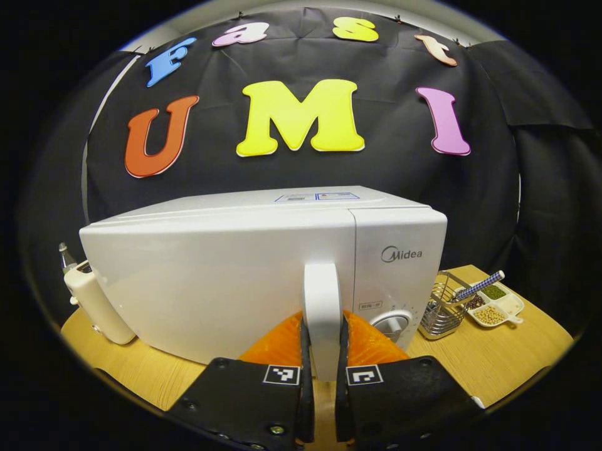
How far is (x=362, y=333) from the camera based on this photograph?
0.099m

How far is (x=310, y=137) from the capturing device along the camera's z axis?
1.621 ft

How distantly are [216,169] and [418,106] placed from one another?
25.46 inches

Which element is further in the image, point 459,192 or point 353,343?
point 459,192

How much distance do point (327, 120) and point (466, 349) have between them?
662 millimetres

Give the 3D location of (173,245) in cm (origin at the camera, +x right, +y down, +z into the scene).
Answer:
(-9.9, 1.6, 13.1)

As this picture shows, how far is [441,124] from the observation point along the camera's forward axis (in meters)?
0.436

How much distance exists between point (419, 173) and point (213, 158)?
0.581 meters

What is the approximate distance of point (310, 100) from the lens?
46.9 centimetres

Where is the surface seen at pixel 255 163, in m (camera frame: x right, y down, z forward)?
(-0.124, -0.185, 0.501)

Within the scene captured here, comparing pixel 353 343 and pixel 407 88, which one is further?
pixel 407 88

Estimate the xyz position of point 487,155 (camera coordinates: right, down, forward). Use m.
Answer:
(0.644, -0.296, 0.431)

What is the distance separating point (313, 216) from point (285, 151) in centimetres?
43.3

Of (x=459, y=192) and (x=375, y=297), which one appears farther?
(x=459, y=192)

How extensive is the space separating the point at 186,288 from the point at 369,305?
0.149 metres

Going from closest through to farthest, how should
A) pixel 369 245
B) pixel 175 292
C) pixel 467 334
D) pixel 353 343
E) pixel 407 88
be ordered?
pixel 353 343, pixel 369 245, pixel 175 292, pixel 467 334, pixel 407 88

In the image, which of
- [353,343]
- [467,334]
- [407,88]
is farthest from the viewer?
[407,88]

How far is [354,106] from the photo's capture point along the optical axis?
471 millimetres

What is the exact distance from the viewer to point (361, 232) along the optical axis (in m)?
0.121

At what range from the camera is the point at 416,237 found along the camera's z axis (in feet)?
0.388

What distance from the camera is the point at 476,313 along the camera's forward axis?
0.222 meters

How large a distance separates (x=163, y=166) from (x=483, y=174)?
102.7cm

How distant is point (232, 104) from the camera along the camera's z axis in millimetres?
460
